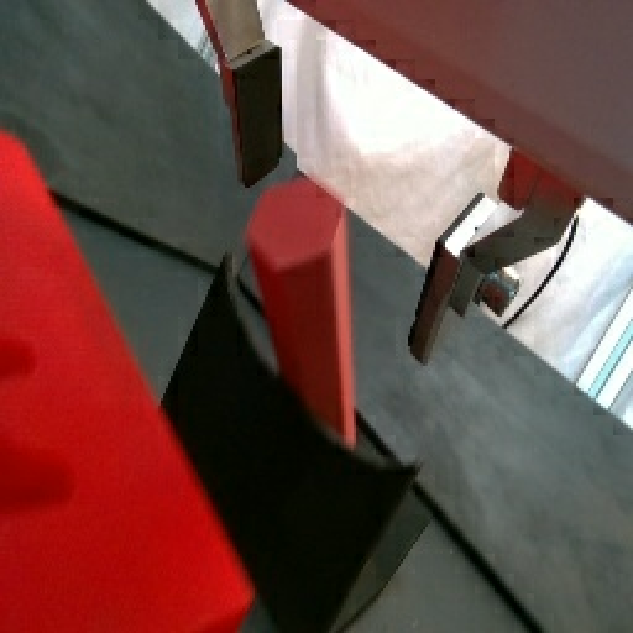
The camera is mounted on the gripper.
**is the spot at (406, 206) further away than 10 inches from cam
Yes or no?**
yes

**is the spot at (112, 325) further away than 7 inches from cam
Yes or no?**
no

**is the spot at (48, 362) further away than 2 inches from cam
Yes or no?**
yes

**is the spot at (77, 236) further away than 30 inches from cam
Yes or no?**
no

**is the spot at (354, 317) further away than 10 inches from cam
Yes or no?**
yes

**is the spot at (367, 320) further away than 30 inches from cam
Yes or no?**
no

